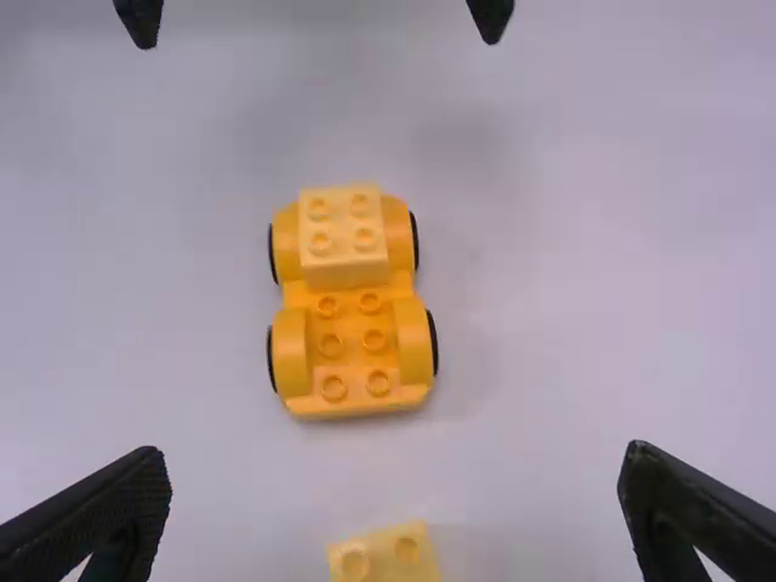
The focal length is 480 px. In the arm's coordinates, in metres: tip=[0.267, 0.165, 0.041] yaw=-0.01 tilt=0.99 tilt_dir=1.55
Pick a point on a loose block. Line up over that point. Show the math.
Loose block: pixel (384, 555)
Spot straight below the gripper: (387, 517)
Offset right in the picture ~ -0.001 m
Offset up in the picture ~ -0.012 m
Picture right, in the arm's axes = (cos(yaw), sin(yaw)) = (cos(-0.01), sin(-0.01)) = (1.000, -0.010)
Picture up, in the arm's axes = (-sin(yaw), cos(yaw)) = (0.010, 1.000)
Move = offset right * picture right + offset up * picture up = -0.001 * (1.000, -0.010) + (-0.012) * (0.010, 1.000) = (-0.001, -0.012) m
Goal = tip + move = (0.267, 0.165) + (-0.001, -0.012) = (0.266, 0.153) m
Length of the move = sqrt((-0.001)**2 + (-0.012)**2) = 0.012 m
Already lined up (within 0.02 m)? 0.012 < 0.02, so yes
